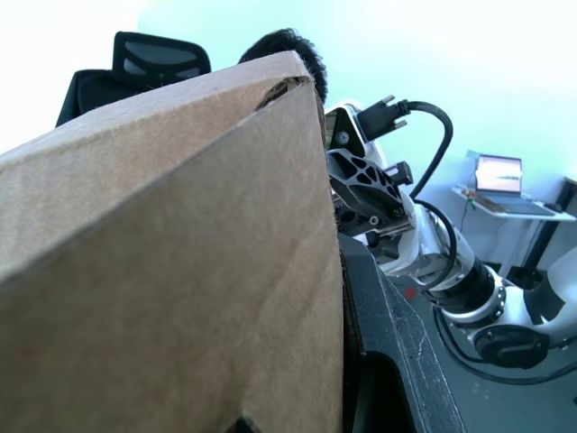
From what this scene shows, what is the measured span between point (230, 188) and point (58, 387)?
66 millimetres

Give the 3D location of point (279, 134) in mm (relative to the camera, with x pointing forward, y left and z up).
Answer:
(98, 2, 22)

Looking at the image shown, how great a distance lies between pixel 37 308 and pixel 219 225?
51 millimetres

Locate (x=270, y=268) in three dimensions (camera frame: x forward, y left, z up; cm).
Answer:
(9.9, 0.4, -1.5)

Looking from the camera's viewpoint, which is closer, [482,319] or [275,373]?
[275,373]

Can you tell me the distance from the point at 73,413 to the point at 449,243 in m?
0.313

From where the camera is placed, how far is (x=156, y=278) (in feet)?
0.297

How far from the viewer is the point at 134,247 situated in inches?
3.57

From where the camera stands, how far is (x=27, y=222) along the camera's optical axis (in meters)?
0.095

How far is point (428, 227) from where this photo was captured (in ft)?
0.998

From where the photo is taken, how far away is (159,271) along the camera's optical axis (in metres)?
0.091

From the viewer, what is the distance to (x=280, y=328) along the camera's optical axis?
99mm

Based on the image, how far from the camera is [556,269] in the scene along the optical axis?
0.346 m

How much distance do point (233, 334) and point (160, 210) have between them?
0.125 ft

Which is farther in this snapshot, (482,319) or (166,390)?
(482,319)

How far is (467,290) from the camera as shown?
0.355m

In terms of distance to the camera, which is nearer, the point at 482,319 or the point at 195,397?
the point at 195,397

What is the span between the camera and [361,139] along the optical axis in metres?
0.268

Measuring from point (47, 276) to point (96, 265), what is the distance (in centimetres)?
1.1

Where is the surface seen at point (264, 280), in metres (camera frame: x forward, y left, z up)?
(0.098, 0.006, -0.018)

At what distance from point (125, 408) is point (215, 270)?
4.2 centimetres
